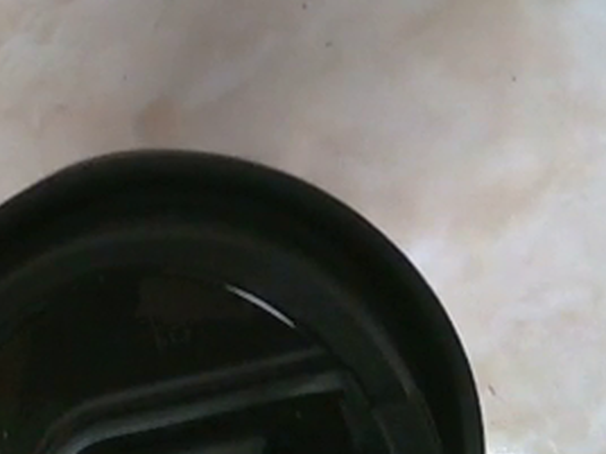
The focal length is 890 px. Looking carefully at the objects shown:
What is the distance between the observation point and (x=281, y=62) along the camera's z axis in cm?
23.0

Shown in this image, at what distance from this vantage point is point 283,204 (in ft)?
0.395

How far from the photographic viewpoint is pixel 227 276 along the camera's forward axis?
0.113m

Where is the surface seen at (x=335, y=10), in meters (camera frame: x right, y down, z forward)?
(0.008, -0.055, 0.230)

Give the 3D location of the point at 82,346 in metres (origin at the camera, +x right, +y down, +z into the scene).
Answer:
(-0.028, 0.016, 0.112)

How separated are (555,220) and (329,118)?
0.208 ft

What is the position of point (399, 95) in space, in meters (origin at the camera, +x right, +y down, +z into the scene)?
(0.024, -0.033, 0.234)

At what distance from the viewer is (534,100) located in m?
0.237

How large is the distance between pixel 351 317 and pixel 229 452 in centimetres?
2.3

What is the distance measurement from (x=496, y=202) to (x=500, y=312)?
2.9 cm

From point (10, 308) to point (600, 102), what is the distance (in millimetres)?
174

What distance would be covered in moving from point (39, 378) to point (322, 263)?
1.56 inches

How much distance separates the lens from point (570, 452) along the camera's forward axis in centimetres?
24.7

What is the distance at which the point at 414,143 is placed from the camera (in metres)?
0.235

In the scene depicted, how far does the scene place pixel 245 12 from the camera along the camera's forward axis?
0.748 feet

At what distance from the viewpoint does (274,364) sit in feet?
0.368

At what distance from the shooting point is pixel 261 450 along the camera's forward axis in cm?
11.3

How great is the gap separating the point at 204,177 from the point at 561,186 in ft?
0.467
